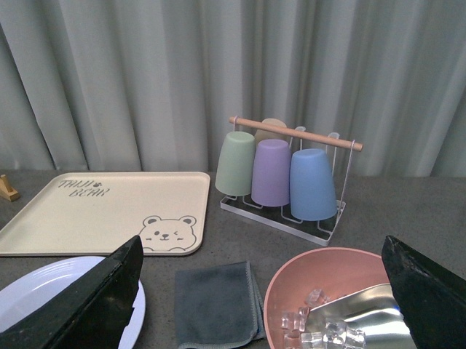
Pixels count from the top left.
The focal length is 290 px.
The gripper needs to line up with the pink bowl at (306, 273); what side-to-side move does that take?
right 8.5 centimetres
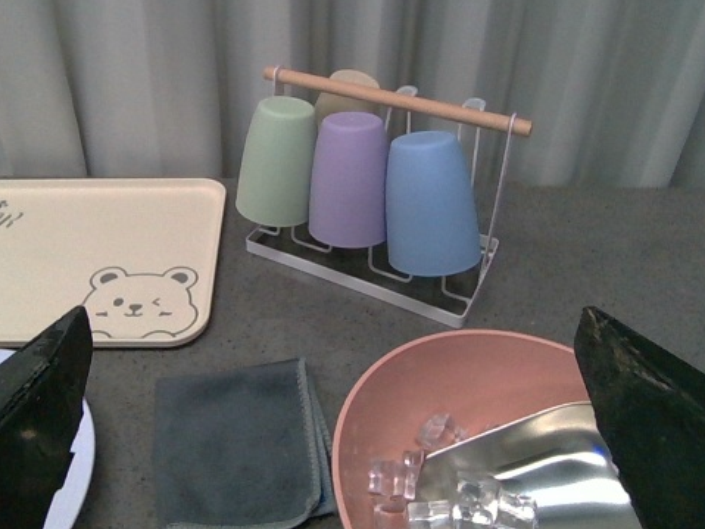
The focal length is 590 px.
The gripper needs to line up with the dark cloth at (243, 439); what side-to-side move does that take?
left 3.0 centimetres
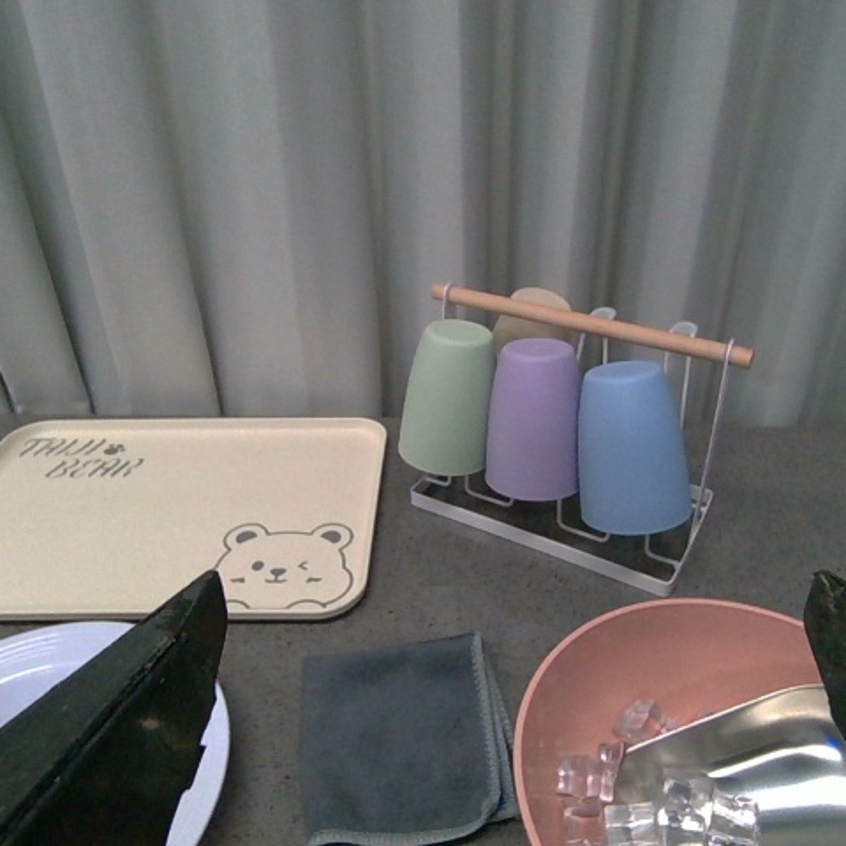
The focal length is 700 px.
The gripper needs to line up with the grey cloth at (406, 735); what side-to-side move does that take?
left 3.1 centimetres
